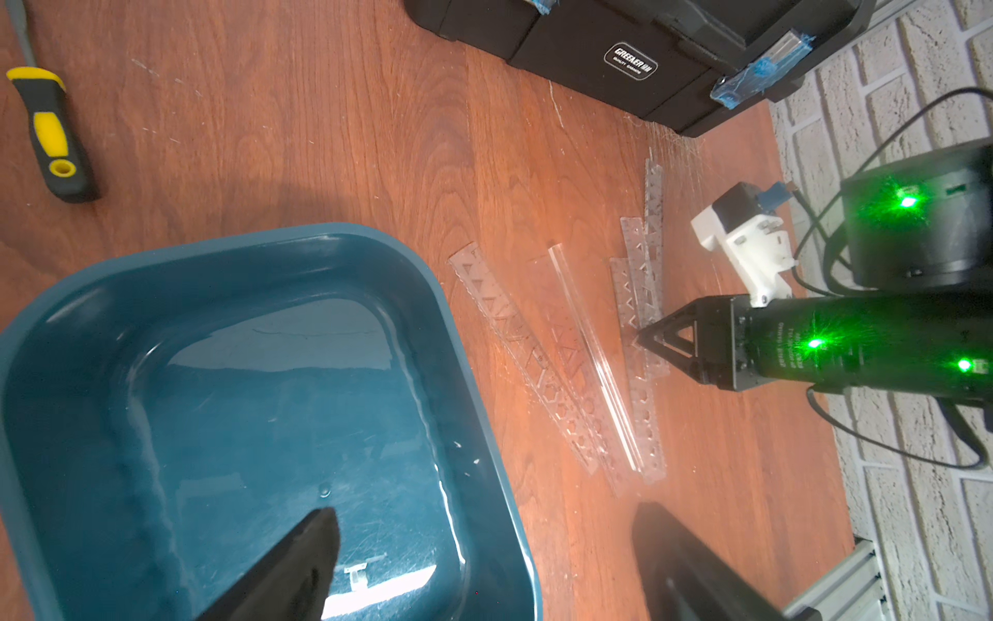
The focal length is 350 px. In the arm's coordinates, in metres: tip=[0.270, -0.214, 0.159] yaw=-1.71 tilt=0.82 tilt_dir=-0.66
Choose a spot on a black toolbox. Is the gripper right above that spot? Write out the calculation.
Black toolbox: pixel (646, 55)
Going straight down, the gripper lands at: (381, 451)
Error right in the picture ≈ 0.198 m
Error up in the picture ≈ 0.312 m
Picture right, in the arm's axes = (cos(yaw), sin(yaw)) = (cos(-1.71), sin(-1.71)) = (-0.139, -0.990)
Picture up, in the arm's axes = (-sin(yaw), cos(yaw)) = (0.990, -0.139)
Move = error right × picture right + error up × picture up = 0.198 × (-0.139, -0.990) + 0.312 × (0.990, -0.139) = (0.281, -0.239) m
New position = tip + move = (0.270, -0.214) + (0.281, -0.239) = (0.551, -0.453) m
Length of the move = √(0.281² + (-0.239)²) = 0.369 m
Lined up (within 0.02 m)? 0.369 ≥ 0.02, so no
